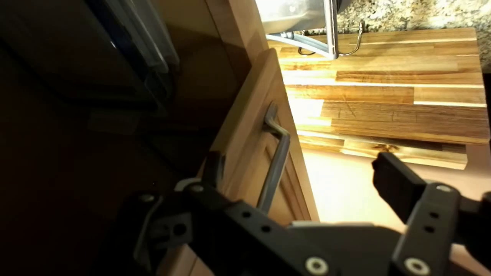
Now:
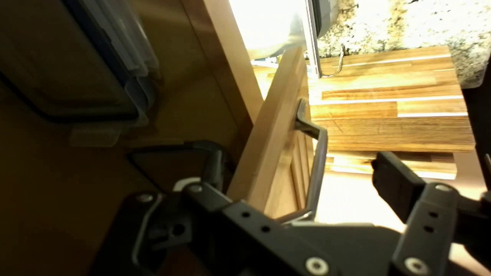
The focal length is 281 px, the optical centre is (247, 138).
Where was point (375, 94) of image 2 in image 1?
[392, 77]
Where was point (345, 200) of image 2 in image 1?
[352, 182]
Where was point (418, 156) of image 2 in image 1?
[430, 144]
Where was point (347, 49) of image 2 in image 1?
[367, 25]
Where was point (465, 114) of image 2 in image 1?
[483, 105]
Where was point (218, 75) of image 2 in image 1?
[238, 71]
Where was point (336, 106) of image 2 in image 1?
[350, 88]
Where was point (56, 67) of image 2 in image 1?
[75, 55]
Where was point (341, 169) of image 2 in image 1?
[351, 152]
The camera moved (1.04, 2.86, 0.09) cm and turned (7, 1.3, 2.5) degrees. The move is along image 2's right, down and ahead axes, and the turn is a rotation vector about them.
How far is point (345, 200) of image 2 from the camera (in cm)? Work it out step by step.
Same point in image 1: (352, 182)
Lens distortion: small
Corrected for the turn = (352, 182) rotated by (-7, -1.3, -2.5) degrees = (350, 213)
Parallax in y = 213 - 200 = 13 px
Pixels from centre = 213 - 138 = 75 px
Depth = (focal length * move down - pixels from centre * move ahead) / parallax = (281 * 2.86 - 75 * 0.09) / 13 = (803.66 - 6.75) / 13 = 796.91 / 13 = 61.3 cm
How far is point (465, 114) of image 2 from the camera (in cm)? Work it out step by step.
Same point in image 1: (483, 105)
Lens distortion: small
Corrected for the turn = (483, 105) rotated by (-7, -1.3, -2.5) degrees = (469, 130)
Parallax in y = 130 - 114 = 16 px
Pixels from centre = 130 - 138 = -8 px
Depth = (focal length * move down - pixels from centre * move ahead) / parallax = (281 * 2.86 - (-8) * 0.09) / 16 = (803.66 - (-0.72)) / 16 = 804.38 / 16 = 50.3 cm
